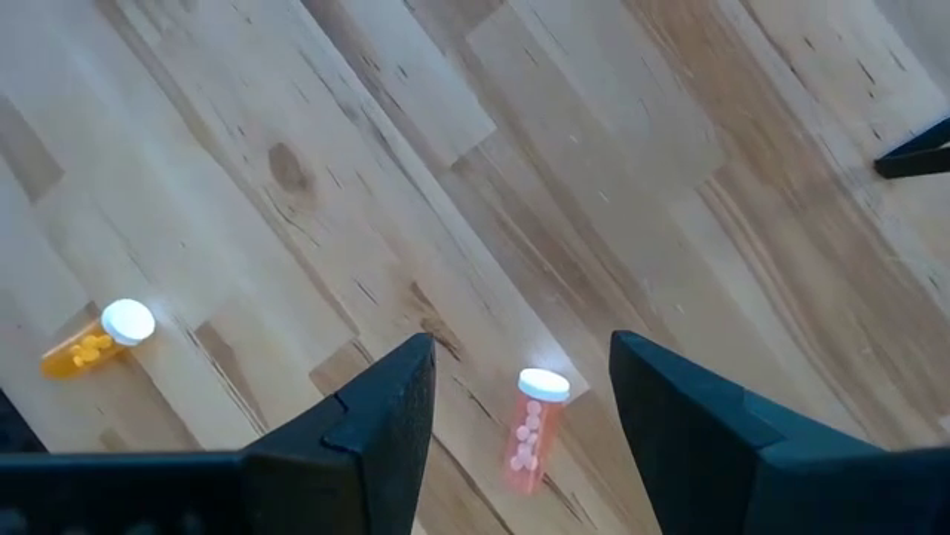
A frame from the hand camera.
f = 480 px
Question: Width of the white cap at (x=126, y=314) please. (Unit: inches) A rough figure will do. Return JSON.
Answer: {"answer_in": 1}

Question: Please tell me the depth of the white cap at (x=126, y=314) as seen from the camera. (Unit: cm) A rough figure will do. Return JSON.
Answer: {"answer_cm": 28}

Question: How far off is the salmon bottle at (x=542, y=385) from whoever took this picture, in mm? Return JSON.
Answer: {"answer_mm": 251}

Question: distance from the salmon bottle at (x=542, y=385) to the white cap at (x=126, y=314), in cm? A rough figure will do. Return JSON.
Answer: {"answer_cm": 24}

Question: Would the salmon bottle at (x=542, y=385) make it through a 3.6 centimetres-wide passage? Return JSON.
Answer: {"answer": true}

